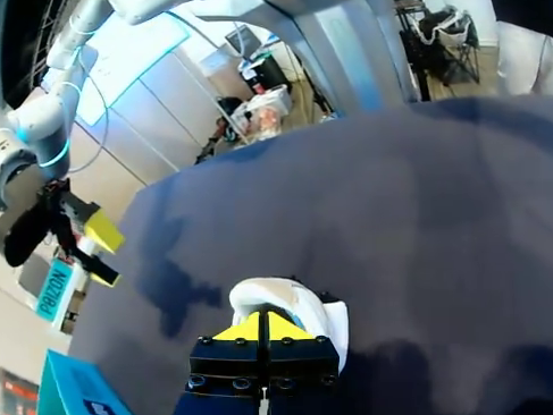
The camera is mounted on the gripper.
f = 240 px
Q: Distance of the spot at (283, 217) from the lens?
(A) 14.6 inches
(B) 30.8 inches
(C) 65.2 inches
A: A
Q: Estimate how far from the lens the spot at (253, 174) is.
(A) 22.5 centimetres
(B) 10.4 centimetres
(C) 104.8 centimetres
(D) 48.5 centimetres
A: D
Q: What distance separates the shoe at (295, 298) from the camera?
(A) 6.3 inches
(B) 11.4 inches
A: A
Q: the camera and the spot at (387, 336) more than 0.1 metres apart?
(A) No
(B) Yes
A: B
